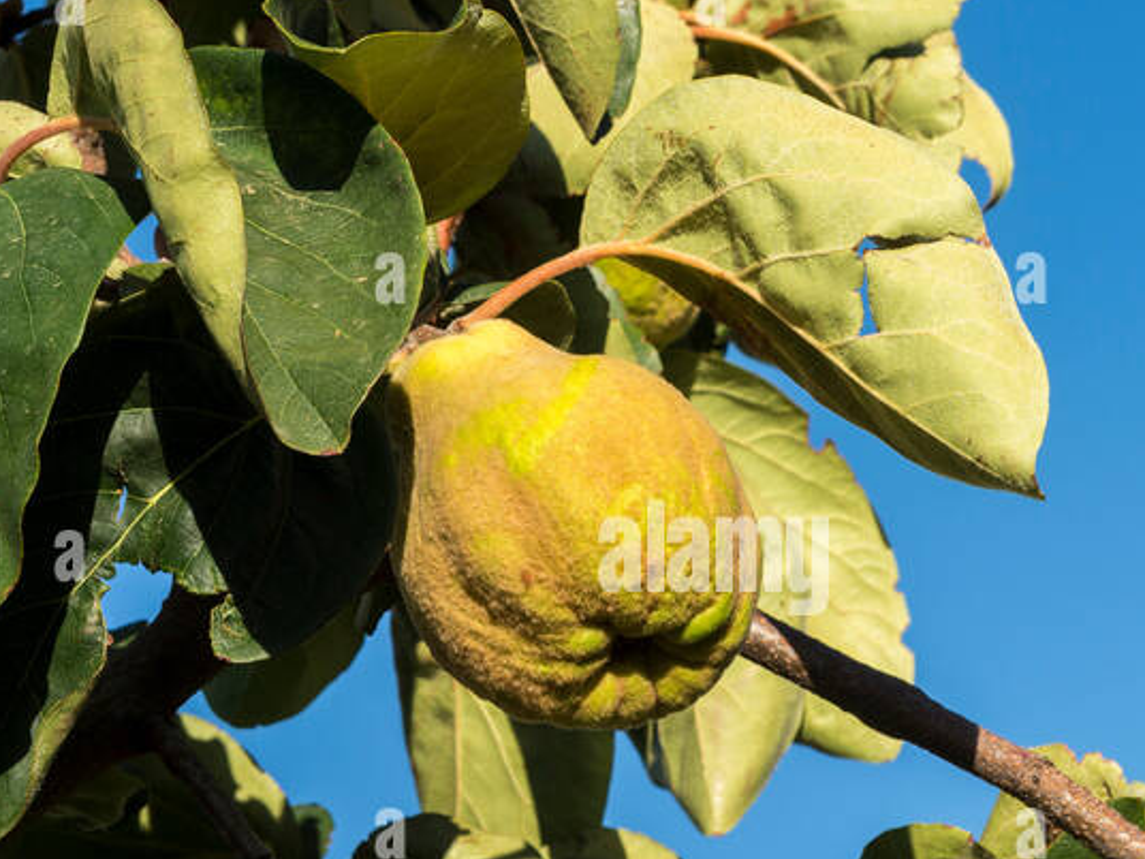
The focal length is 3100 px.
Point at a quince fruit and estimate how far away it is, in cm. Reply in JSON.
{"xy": [567, 530], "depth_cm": 57.3}
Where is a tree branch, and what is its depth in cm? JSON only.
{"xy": [1009, 778], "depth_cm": 66.8}
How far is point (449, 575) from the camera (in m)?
0.59
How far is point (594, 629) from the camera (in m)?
0.59
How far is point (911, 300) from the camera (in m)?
0.62
